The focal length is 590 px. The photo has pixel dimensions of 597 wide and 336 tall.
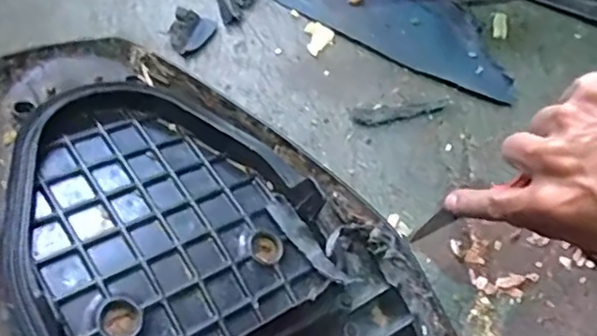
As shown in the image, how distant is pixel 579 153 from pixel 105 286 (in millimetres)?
300

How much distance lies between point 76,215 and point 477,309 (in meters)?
0.331

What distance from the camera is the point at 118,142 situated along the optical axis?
1.512 feet

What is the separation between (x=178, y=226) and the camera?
43.0cm

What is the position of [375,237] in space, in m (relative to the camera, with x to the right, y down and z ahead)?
(0.060, 0.055, 0.461)

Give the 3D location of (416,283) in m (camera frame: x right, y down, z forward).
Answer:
(0.091, 0.089, 0.454)

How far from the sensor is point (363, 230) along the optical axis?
46.3 centimetres

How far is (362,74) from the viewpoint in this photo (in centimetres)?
54.5

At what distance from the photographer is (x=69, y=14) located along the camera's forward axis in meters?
0.552

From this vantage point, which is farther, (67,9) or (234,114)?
(67,9)

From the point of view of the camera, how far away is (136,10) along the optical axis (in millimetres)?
557

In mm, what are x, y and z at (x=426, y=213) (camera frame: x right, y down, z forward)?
(112, 40, 515)

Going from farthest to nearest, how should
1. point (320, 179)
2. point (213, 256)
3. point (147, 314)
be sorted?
point (320, 179), point (213, 256), point (147, 314)

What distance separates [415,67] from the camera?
1.783 ft

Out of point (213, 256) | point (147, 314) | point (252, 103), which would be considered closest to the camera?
point (147, 314)

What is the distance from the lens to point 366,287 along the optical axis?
0.475 metres

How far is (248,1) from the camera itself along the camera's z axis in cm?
55.5

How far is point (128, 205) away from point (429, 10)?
0.331 meters

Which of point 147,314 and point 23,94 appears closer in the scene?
point 147,314

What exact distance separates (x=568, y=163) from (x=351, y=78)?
25.7cm

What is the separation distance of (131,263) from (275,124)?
192 mm

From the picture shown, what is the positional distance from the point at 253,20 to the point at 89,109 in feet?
0.579

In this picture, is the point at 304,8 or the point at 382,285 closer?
the point at 382,285
